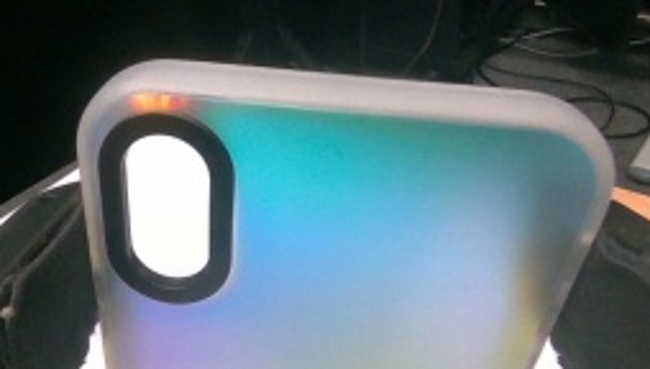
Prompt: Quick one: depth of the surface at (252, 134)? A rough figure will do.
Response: 7 centimeters.

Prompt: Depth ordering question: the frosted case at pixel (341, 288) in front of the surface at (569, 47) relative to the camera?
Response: Yes.

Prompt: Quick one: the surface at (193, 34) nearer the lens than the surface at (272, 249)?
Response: No.

